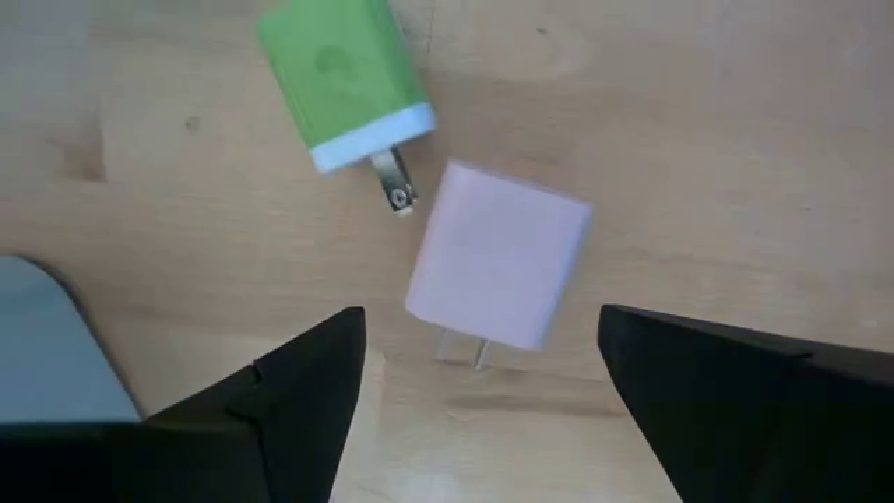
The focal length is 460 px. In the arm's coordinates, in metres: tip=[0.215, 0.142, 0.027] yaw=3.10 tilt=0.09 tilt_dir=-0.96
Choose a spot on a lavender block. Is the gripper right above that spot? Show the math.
Lavender block: pixel (502, 270)
Where the gripper would land: (487, 304)
Error right in the image ≈ 0.004 m
Error up in the image ≈ 0.010 m
Image right, in the arm's axes = (cos(yaw), sin(yaw)) = (cos(3.10), sin(3.10)) = (-0.999, 0.042)
Image up, in the arm's axes = (-sin(yaw), cos(yaw)) = (-0.042, -0.999)
Move = error right × image right + error up × image up = 0.004 × (-0.999, 0.042) + 0.010 × (-0.042, -0.999) = (-0.004, -0.010) m
Goal = tip + move = (0.215, 0.142) + (-0.004, -0.010) = (0.211, 0.132) m
Length of the move = √((-0.004)² + (-0.010)²) = 0.011 m
Lined up (within 0.02 m)? 0.011 < 0.02, so yes
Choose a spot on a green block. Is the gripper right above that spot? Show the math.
Green block: pixel (342, 76)
Where the gripper would land: (487, 304)
Error right in the image ≈ -0.035 m
Error up in the image ≈ 0.058 m
Image right, in the arm's axes = (cos(yaw), sin(yaw)) = (cos(3.10), sin(3.10)) = (-0.999, 0.042)
Image up, in the arm's axes = (-sin(yaw), cos(yaw)) = (-0.042, -0.999)
Move = error right × image right + error up × image up = -0.035 × (-0.999, 0.042) + 0.058 × (-0.042, -0.999) = (0.033, -0.059) m
Goal = tip + move = (0.215, 0.142) + (0.033, -0.059) = (0.248, 0.083) m
Length of the move = √(0.033² + (-0.059)²) = 0.068 m
Lined up (within 0.02 m)? 0.068 ≥ 0.02, so no
